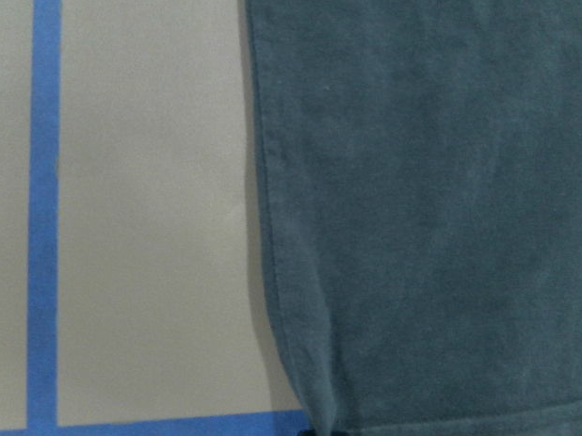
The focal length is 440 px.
[INFO] depth at pixel [439, 135] (inches): 6.7
[INFO] viewer distance to pixel [163, 391] (inches): 6.0
[INFO] camera range to pixel [131, 395] (inches): 5.9
[INFO] camera range to pixel [17, 22] (inches): 6.2
[INFO] measured depth of pixel [369, 249] (inches): 6.4
[INFO] pixel [347, 12] depth from viewpoint (inches): 6.7
[INFO] pixel [77, 345] z-depth (inches): 5.9
